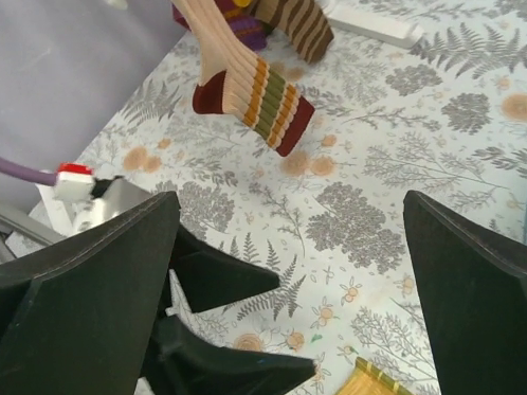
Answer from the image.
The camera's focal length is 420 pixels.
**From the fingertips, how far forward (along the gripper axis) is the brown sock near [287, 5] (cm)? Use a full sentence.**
In the pointing direction, the distance still to close between the jaws and the brown sock near [287, 5] is 40 cm.

